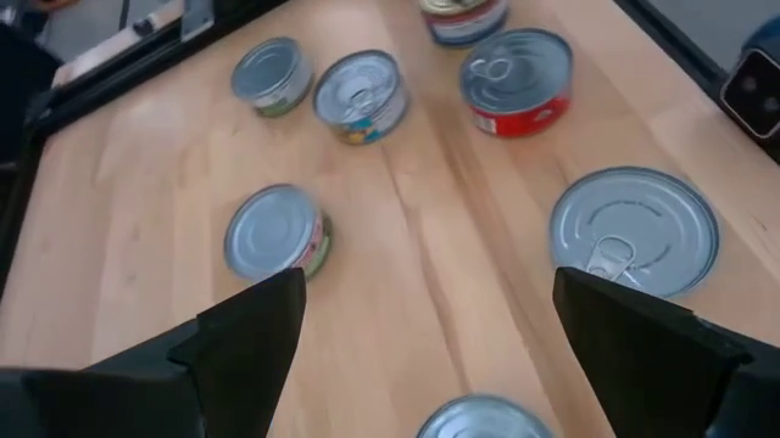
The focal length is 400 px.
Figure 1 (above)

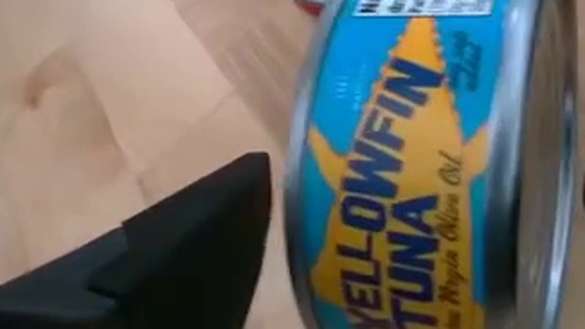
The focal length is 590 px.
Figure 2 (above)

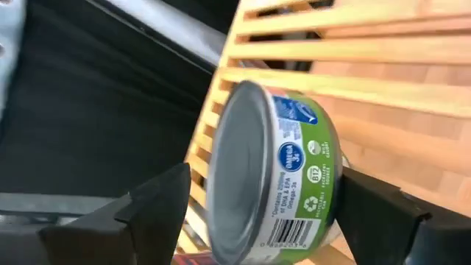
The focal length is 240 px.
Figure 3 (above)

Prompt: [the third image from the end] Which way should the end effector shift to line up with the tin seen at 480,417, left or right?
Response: right

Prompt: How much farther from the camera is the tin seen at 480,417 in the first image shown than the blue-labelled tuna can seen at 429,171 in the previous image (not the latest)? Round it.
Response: 5 in

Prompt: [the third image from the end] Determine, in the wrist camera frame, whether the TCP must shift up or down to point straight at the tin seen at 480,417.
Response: down

